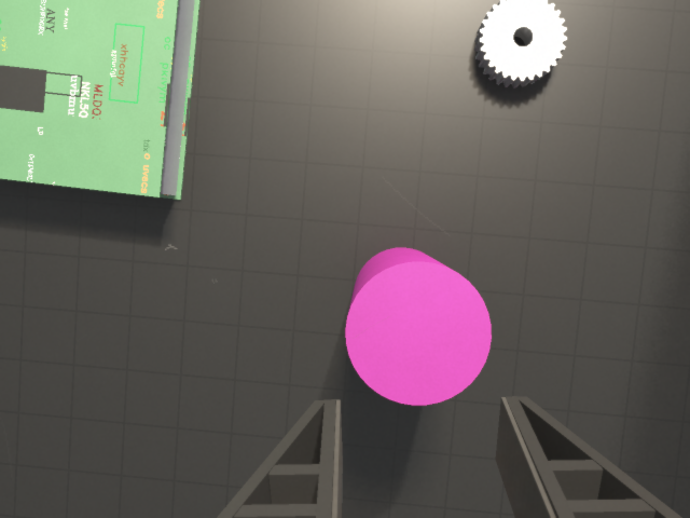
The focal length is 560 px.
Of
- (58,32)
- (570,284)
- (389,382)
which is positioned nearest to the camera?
(389,382)

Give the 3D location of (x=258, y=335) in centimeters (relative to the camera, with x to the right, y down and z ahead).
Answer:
(-3.8, 3.3, 24.3)

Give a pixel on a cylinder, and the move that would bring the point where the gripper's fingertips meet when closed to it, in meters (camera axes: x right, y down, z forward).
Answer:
(416, 328), offset (0.008, -0.009, 0.063)

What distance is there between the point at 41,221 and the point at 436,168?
0.564 feet

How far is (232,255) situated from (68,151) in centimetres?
7.5

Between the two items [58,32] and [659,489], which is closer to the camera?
[58,32]

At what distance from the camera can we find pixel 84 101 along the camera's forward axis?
0.214 m

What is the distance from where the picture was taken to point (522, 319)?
0.237 meters

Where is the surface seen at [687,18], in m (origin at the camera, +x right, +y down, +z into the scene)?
(0.139, -0.097, 0.226)

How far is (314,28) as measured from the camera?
9.16 inches

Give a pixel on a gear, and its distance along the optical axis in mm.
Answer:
(530, 30), 218 mm

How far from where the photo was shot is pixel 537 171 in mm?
233

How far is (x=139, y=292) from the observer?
244mm

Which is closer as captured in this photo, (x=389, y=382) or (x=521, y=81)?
(x=389, y=382)

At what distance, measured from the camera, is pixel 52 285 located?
0.245 m

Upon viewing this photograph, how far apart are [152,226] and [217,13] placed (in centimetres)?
9.4

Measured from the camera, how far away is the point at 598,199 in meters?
0.232

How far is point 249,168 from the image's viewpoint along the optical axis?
23.8 centimetres
